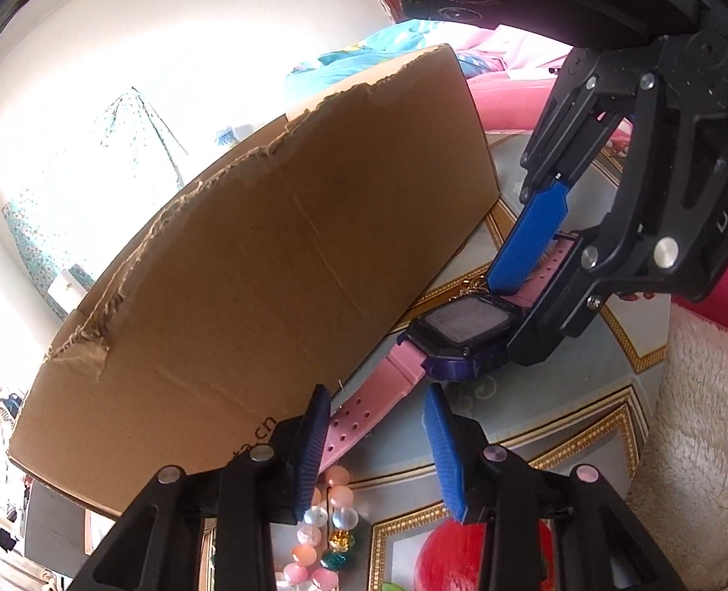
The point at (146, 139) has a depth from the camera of 147.6 cm.
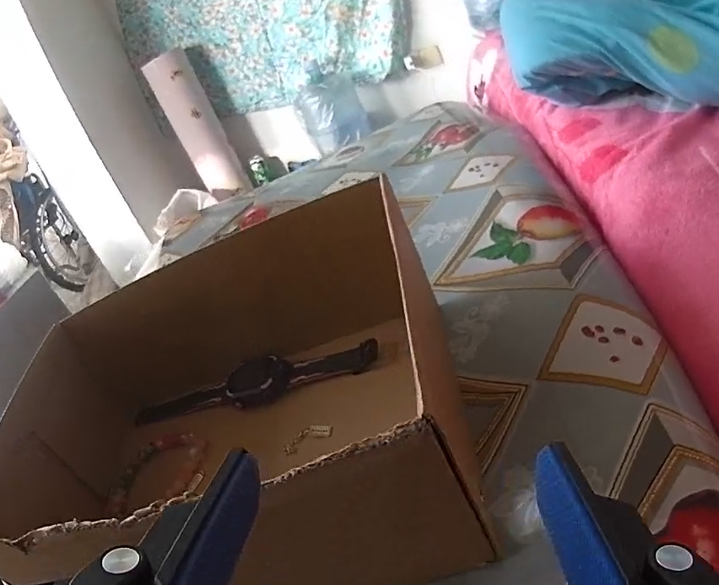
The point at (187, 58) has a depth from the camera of 204.5 cm.
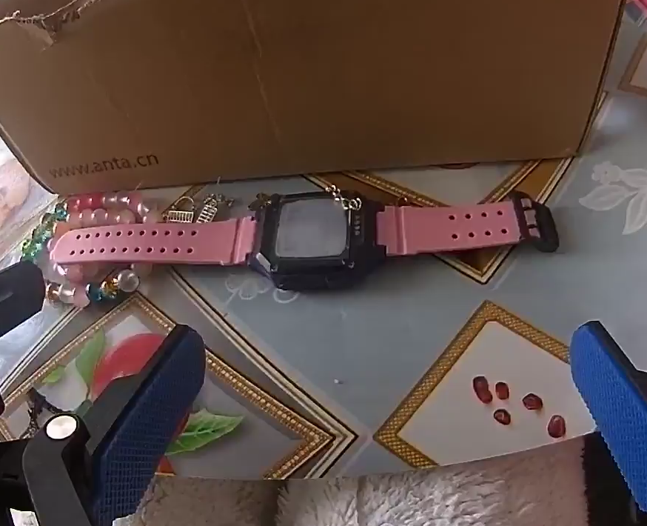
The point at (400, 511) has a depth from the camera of 14.2 cm.
